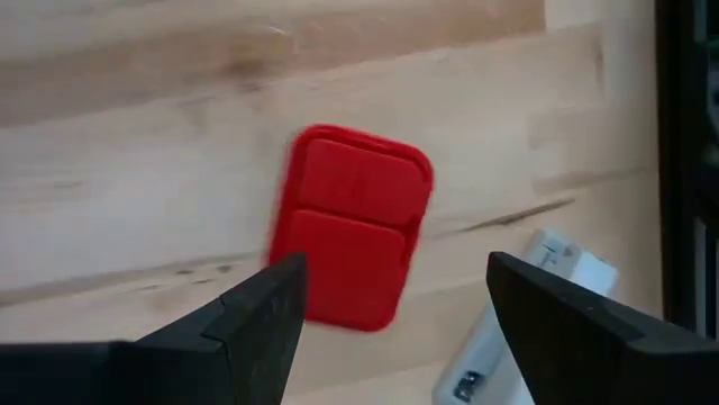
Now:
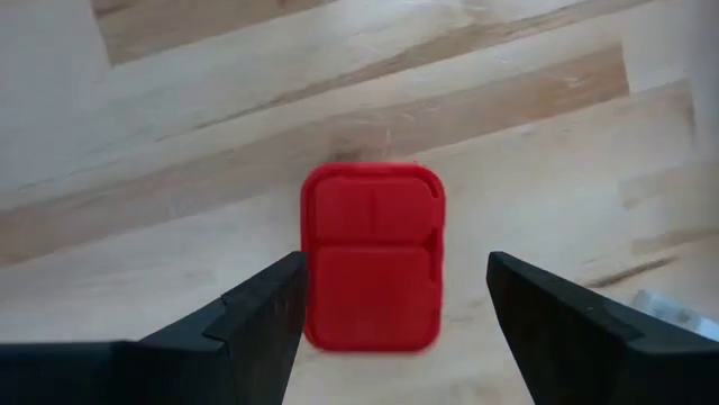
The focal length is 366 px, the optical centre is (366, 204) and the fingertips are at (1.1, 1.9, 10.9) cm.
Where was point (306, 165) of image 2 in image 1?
[204, 73]
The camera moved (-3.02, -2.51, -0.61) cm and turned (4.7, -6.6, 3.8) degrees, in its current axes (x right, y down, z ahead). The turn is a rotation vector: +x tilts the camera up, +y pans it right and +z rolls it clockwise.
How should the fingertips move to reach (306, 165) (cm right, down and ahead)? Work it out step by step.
Same point in image 1: (204, 73)
Lens distortion: small
Without the rotation = (204, 73) rotated by (-4.7, 6.6, -3.8) degrees = (249, 120)
Shift in x = 249 - 306 = -57 px
Pixels from centre = 249 - 366 = -117 px
Depth = (focal length * move right - pixels from centre * move ahead) / shift = (366 * (-3.02) - (-117) * (-0.61)) / (-57) = (-1105.32 - 71.37) / (-57) = -1176.69 / (-57) = 20.6 cm
Right of the camera = (x - centre x) * depth / focal length = (306 - 366) * 20.6 / 366 = -3.4 cm
Down from the camera = (y - centre y) * depth / focal length = (165 - 204) * 20.6 / 366 = -2.2 cm
Offset = (right, down, depth) - fingertips = (-3.4, -2.2, 20.6) - (1.1, 1.9, 10.9) = (-4.5, -4.1, 9.7) cm
Is that point where the fingertips would close? no
